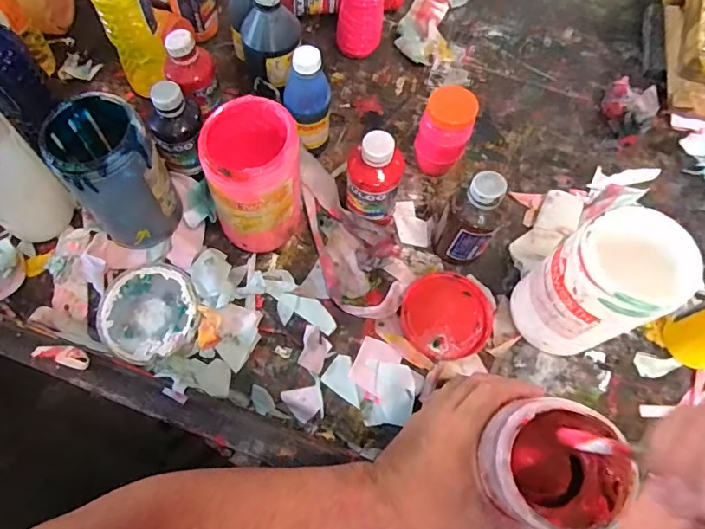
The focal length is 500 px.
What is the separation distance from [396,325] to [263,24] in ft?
1.215

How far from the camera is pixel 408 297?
56.8cm

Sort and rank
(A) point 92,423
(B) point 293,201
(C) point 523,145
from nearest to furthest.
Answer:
(B) point 293,201 < (C) point 523,145 < (A) point 92,423

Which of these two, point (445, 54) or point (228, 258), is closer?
point (228, 258)

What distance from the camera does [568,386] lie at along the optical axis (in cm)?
55.4

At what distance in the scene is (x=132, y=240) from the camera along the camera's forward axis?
56.8cm

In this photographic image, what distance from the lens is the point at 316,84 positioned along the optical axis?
1.794 ft

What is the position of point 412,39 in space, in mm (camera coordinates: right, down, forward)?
(84, -324, 719)

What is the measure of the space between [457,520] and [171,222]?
1.371ft

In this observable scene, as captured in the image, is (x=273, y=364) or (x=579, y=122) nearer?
(x=273, y=364)

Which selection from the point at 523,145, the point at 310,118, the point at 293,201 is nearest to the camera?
the point at 293,201

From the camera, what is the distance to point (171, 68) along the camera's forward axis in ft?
1.842

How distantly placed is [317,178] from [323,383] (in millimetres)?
244

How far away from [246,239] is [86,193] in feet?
0.559

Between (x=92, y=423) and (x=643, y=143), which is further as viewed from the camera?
(x=92, y=423)

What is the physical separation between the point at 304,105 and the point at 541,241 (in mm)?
312

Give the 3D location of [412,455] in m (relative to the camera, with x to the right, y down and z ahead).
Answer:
(0.047, 0.155, 0.419)

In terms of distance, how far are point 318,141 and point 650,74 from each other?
46.9cm

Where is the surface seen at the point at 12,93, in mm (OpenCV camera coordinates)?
(-378, -190, 514)

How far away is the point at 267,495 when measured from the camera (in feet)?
1.252

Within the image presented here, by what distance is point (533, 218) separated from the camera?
62.2 cm

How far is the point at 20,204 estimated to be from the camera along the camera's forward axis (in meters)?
0.523

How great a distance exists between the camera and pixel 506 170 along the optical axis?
0.652 meters
